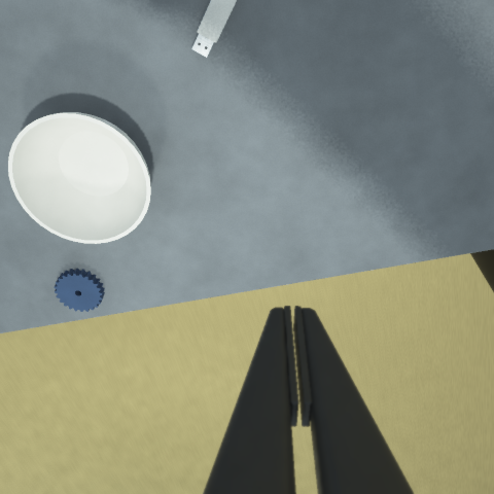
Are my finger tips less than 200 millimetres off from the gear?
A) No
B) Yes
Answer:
A
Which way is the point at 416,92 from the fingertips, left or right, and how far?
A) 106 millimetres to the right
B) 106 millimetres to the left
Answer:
A
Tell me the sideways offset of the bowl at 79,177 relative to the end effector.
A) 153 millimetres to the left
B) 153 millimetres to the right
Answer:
A
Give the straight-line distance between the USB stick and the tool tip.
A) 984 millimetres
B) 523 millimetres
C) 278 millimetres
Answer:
C
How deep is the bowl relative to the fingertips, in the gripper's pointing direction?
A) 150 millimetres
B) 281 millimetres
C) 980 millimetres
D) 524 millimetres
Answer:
B
